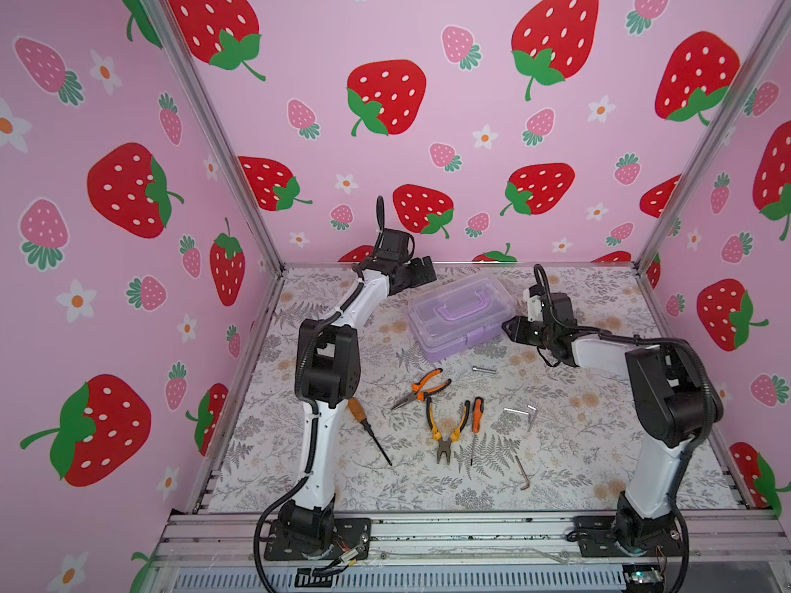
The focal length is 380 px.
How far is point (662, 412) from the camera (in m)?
0.51
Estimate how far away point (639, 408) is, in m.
0.56
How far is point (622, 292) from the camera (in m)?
1.18
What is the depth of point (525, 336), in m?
0.91
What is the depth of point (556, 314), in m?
0.80
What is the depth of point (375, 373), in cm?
99.7
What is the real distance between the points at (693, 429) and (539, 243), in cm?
78.8
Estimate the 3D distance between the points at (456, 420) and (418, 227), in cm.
58.2
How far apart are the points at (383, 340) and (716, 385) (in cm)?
85.7
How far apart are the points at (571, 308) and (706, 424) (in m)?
0.33
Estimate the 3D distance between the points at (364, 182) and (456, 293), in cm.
39.9
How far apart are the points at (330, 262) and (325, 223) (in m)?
0.17
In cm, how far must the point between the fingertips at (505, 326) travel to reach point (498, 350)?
7.6
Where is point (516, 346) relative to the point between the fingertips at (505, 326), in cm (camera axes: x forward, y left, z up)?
3.9, -3.5, -5.6
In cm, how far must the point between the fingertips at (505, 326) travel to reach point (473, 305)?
10.5
